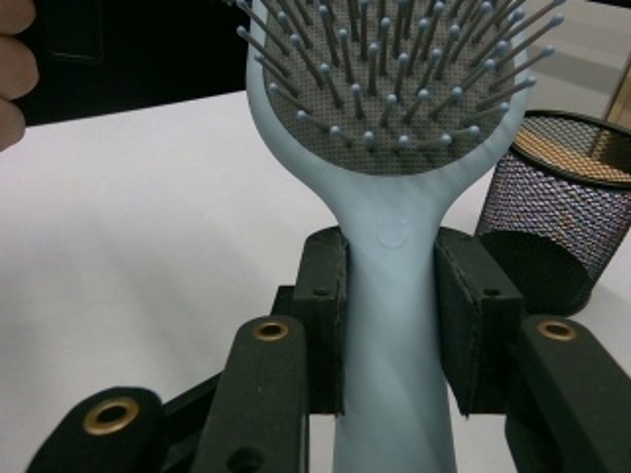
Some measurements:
Guess how far the spot at pixel column 32, row 257 is from the lens.
Answer:
289 millimetres
Guess how far the brush at pixel column 397, row 148 is from the lens.
Answer:
92 millimetres
Guess how far the spot at pixel column 330, row 452 is from the lens.
Answer:
188 millimetres
Guess how far the spot at pixel column 239, row 117 is from the lens.
Answer:
476 millimetres
Guess how far the spot at pixel column 422, row 154 is from the lens.
Answer:
92 millimetres
Guess how far the spot at pixel column 373, row 50 is from the lens.
Answer:
87 millimetres
Of the spot at pixel column 257, row 347 and the spot at pixel column 495, row 46, which sits deeper in the scene?
Answer:
the spot at pixel column 495, row 46
The brush at pixel column 397, row 148 and the spot at pixel column 422, row 154: distance?
Answer:
6 millimetres
